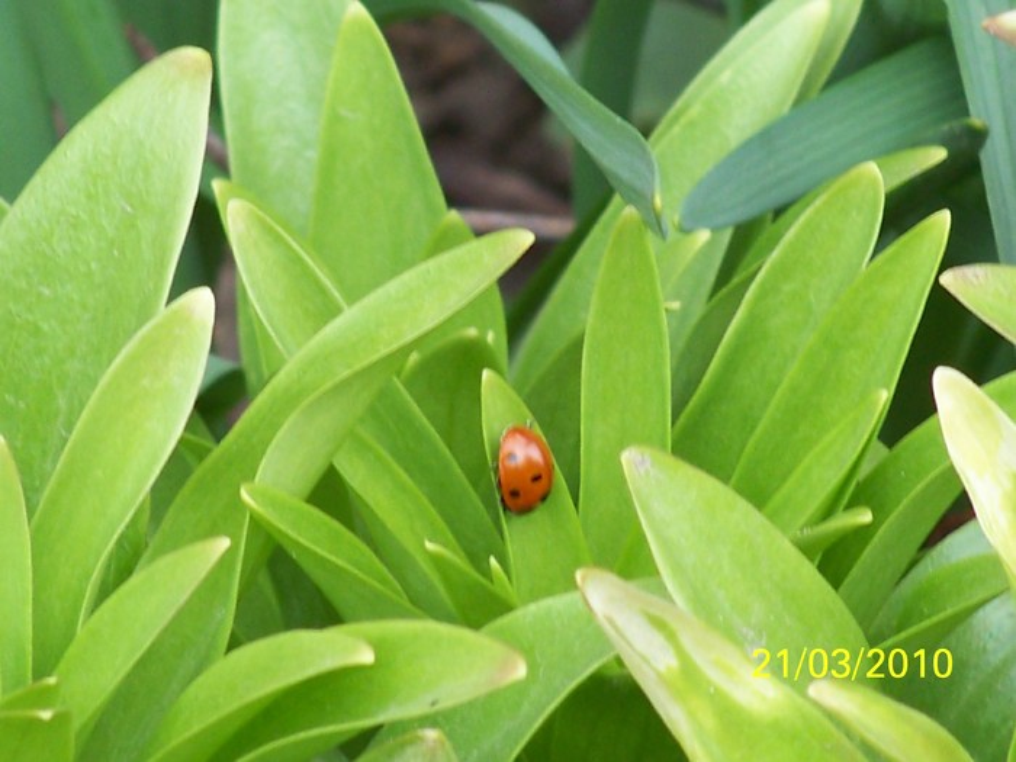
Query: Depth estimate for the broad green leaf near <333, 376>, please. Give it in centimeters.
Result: 16.0
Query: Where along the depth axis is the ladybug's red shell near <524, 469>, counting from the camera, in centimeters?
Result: 16.5
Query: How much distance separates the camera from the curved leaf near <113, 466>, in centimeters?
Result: 15.7
